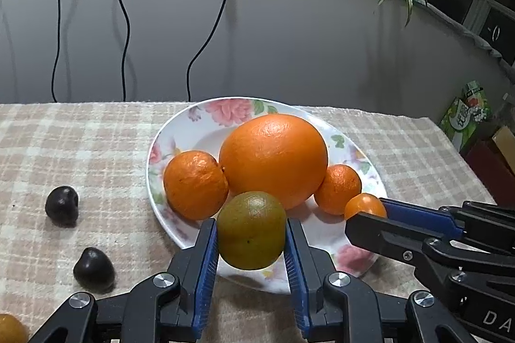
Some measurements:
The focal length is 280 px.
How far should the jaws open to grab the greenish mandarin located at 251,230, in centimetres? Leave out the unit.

2.8

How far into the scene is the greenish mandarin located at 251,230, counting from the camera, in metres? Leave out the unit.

0.106

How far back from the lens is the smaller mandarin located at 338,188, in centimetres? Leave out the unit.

18.7

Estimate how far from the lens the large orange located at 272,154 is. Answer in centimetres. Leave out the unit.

16.4

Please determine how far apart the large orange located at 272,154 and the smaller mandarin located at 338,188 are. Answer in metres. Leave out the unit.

0.057

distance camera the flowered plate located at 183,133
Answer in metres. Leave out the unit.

0.208

